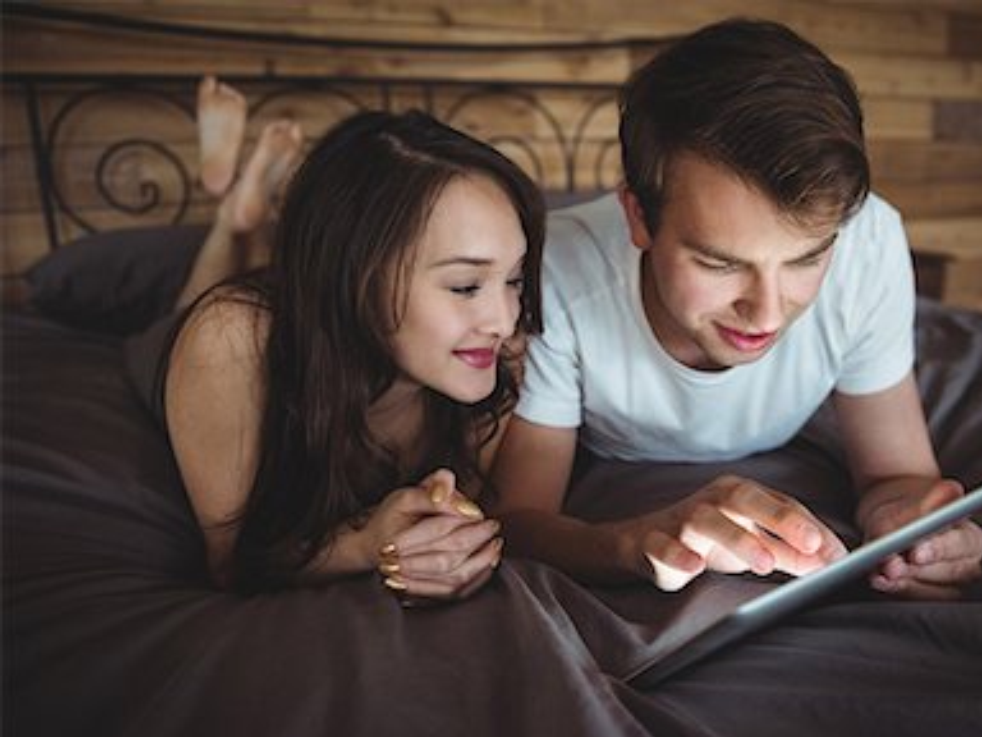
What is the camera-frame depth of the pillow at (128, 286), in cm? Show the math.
Edge pixels: (25, 277), (192, 266)
Real size parallel to the image plane ≈ 26.3 cm
Size in pixels = sqrt((192 - 25)^2 + (277 - 266)^2) = 167 px
Focal length ≈ 950 px
Depth = focal length * real size / size in pixels = 950 * 26.3 / 167 = 149.6 cm
